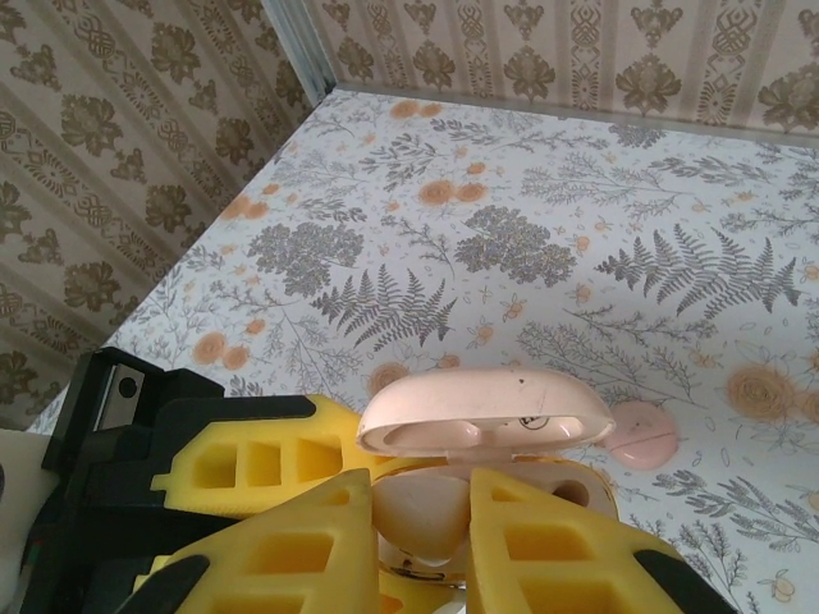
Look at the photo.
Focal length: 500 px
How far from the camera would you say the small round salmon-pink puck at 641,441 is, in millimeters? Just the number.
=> 349
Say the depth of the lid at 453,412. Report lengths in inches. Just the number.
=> 3.8
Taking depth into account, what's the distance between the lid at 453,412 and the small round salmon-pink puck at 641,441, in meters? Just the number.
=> 0.305
